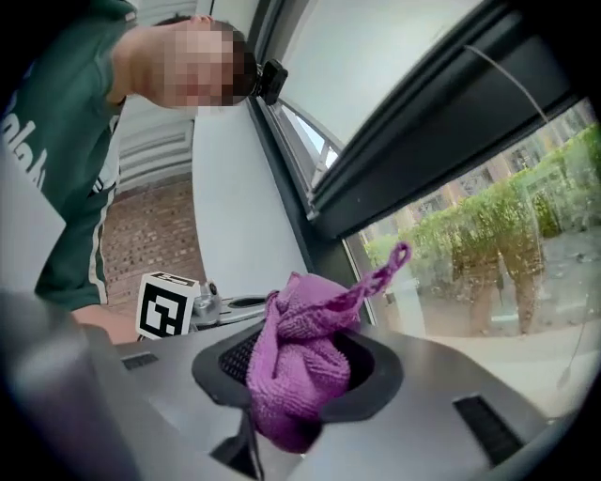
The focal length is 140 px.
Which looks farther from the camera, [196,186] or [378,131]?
[196,186]

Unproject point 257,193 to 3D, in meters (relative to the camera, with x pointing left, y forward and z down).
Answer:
(0.121, 0.381, -0.141)

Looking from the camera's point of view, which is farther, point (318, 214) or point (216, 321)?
point (318, 214)

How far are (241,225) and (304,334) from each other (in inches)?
12.48

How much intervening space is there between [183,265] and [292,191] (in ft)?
4.372

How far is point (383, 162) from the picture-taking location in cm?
16.7

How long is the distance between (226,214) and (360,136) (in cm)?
32.7

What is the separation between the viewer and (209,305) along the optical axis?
163mm

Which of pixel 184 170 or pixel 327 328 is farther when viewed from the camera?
pixel 184 170

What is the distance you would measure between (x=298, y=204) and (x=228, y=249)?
0.209 meters

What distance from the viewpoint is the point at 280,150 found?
40.3cm

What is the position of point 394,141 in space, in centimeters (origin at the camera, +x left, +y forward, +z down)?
(-12.3, 14.1, -13.4)

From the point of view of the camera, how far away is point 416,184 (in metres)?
0.143

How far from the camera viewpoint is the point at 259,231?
353mm

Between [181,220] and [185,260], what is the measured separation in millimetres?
417

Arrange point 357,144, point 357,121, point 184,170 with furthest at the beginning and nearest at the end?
point 184,170, point 357,121, point 357,144

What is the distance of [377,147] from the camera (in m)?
0.165

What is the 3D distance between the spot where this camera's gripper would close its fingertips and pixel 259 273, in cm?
23.6

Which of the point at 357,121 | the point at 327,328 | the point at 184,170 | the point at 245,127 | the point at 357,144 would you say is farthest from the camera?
the point at 184,170

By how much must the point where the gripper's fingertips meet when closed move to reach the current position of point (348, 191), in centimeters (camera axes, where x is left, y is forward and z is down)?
(-9.2, 12.9, -14.6)

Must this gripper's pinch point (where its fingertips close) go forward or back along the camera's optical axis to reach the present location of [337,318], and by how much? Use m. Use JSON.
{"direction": "back", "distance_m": 0.029}

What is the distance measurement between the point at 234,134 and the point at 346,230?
0.509 metres

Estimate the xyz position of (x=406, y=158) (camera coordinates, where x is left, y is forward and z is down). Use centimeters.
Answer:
(-13.4, 14.0, -10.9)

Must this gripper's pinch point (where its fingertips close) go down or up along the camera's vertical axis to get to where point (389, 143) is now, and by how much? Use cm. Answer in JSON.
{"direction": "up", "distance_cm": 18.8}

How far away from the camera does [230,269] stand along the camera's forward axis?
30.1 cm

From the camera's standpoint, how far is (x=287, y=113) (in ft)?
1.528

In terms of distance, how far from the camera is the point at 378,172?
180 mm
